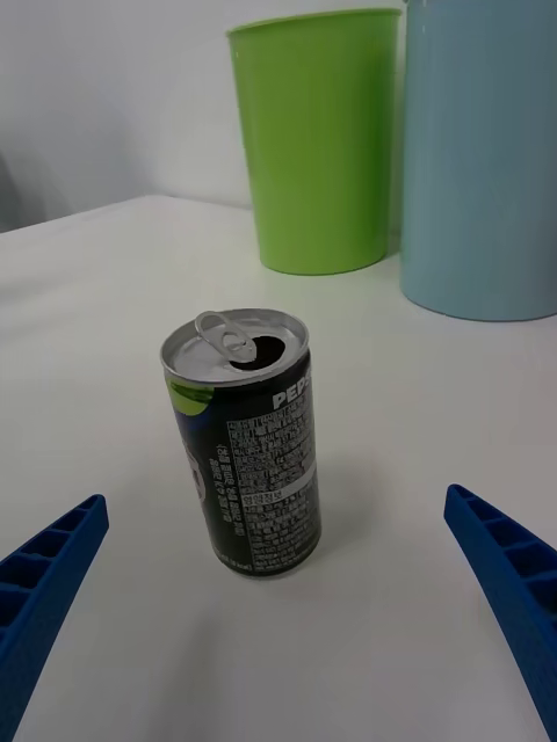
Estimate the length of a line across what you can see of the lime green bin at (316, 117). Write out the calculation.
Real size ≈ 14.3 cm
Endpoints: (246, 153), (391, 135)
Size in pixels = √((391 − 246)² + (153 − 135)²) = 146 px
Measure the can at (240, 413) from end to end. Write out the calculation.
Real size ≈ 11.2 cm
Endpoints: (231, 311), (256, 575)
Size in pixels = √((256 − 231)² + (575 − 311)²) = 265 px
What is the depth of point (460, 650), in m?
0.164
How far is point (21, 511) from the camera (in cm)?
24.3
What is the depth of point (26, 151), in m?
1.344
